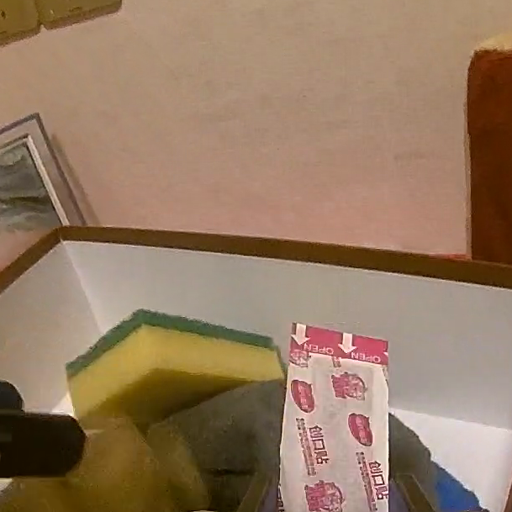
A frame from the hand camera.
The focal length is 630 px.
Input: Should a person facing the camera turn right to look at the yellow-green sponge @ (150, 366)?
Output: yes
Input: Would the yellow-green sponge @ (150, 366) have to move leftward in the picture to reach its centre?
Output: no
